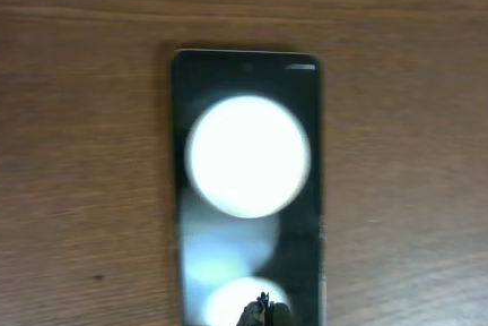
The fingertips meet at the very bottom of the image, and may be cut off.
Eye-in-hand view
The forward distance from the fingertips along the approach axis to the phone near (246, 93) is 10 centimetres.
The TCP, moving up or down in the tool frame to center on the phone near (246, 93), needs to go 4 centimetres up.
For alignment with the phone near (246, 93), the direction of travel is left.
